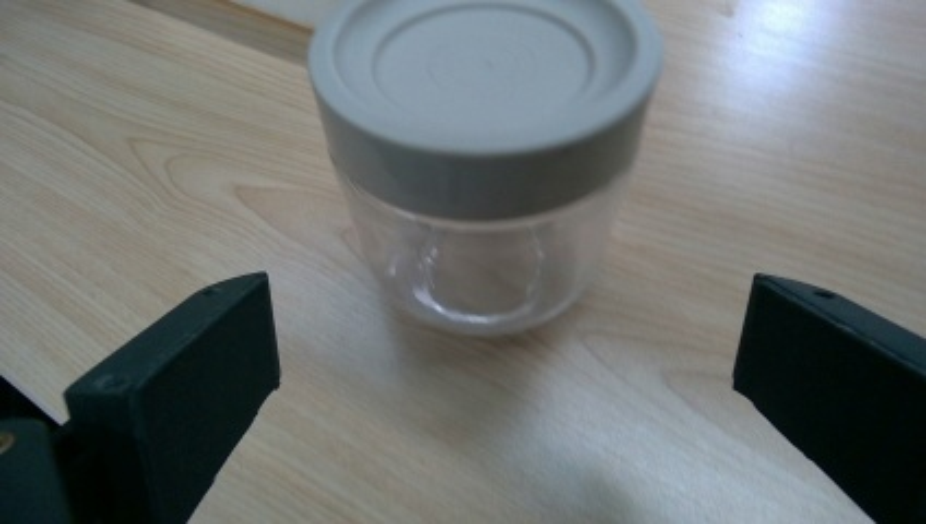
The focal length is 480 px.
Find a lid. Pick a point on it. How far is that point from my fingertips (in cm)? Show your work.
Where the fingertips would meet: at (499, 289), depth ≈ 11.2 cm
Lid: at (518, 145), depth ≈ 8.4 cm
Forward = object depth − fingertip depth = 8.4 − 11.2 = -2.8 cm
Right of the fingertips ≈ 0.1 cm
Down from the fingertips ≈ -2.7 cm
Straight-line distance = √(forward² + right² + down²) = √((-2.8)² + 0.1² + (-2.7)²) = 3.9 cm
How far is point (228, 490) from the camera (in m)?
0.14
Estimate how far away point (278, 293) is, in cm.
17.3
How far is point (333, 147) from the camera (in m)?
0.11
